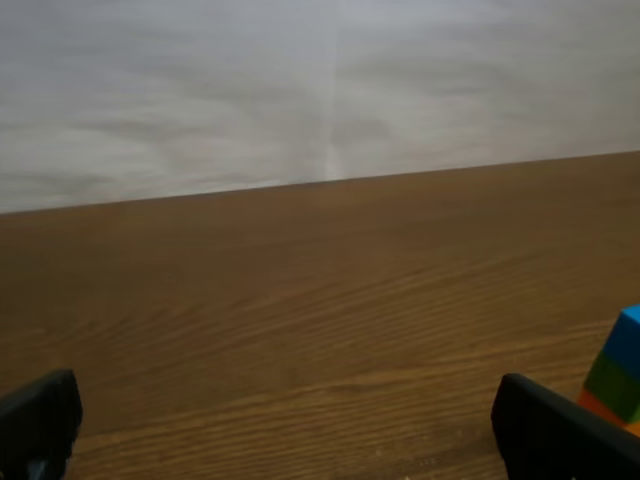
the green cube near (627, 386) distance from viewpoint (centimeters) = 23.8
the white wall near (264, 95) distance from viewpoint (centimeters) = 59.4
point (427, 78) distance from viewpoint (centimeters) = 65.9
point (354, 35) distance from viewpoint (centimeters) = 59.3
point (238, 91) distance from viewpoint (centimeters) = 57.9
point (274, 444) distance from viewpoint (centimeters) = 28.4
